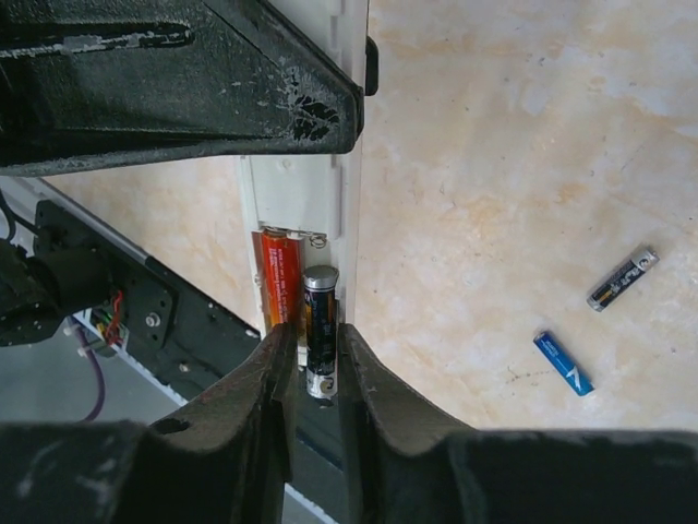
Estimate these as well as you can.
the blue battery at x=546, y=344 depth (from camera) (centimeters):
28.5
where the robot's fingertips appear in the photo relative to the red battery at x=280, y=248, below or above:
below
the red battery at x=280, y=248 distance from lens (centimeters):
12.8
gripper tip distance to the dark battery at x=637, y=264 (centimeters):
20.0
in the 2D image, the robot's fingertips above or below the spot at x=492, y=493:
above
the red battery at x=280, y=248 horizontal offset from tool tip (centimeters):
0.9 to the left
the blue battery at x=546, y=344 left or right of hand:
right
